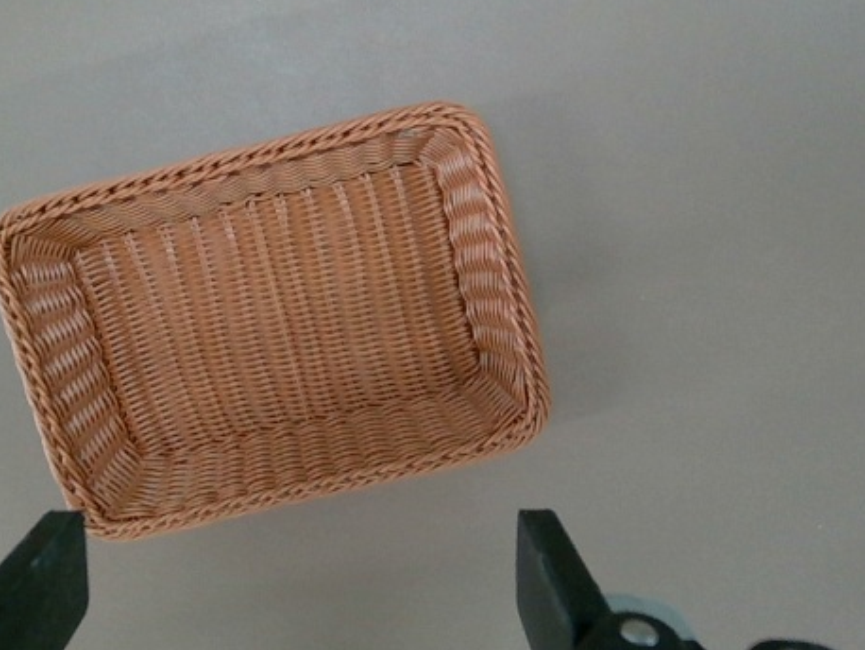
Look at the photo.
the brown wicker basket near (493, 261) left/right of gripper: Right
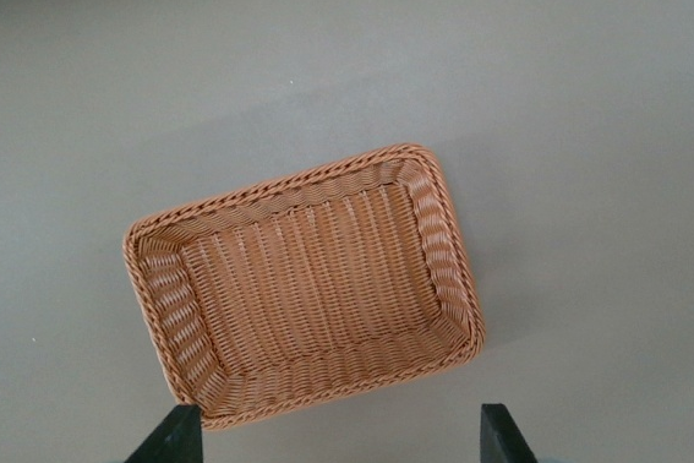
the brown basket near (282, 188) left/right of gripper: Left
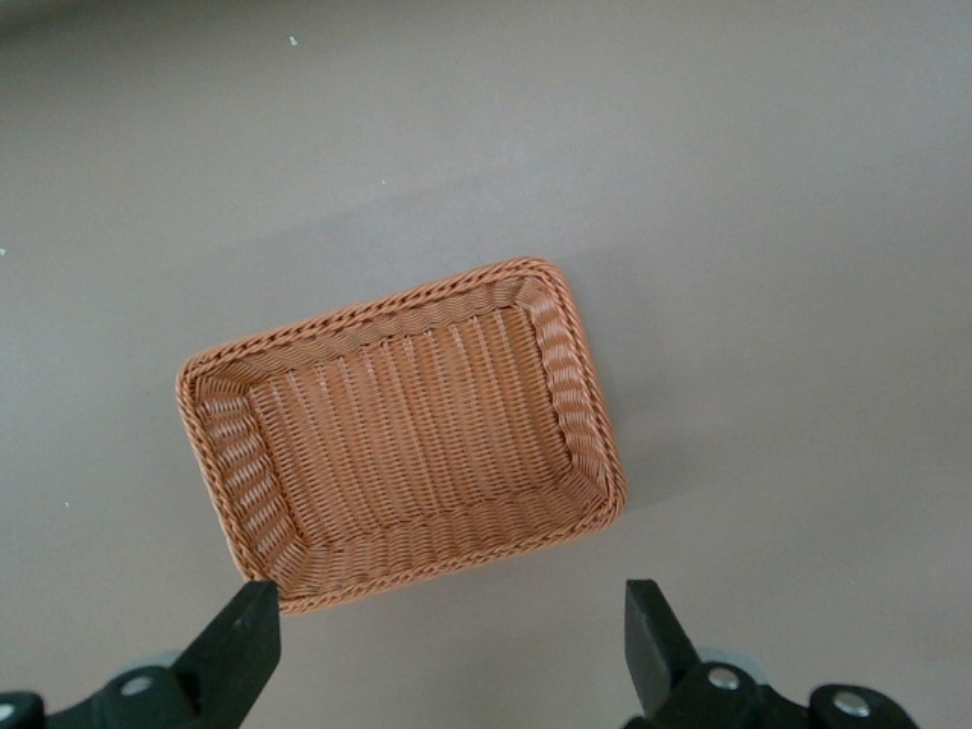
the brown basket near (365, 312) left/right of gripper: Left
